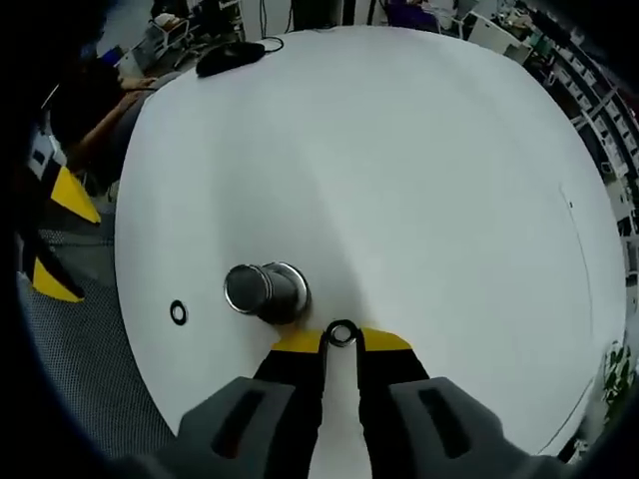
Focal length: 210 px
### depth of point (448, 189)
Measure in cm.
About 15.6 cm

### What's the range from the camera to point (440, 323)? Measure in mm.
About 127 mm

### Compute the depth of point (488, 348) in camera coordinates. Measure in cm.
About 12.0 cm

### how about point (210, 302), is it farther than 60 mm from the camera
Yes

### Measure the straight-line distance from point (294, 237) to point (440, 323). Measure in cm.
About 12.2 cm

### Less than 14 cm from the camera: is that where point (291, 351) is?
Yes

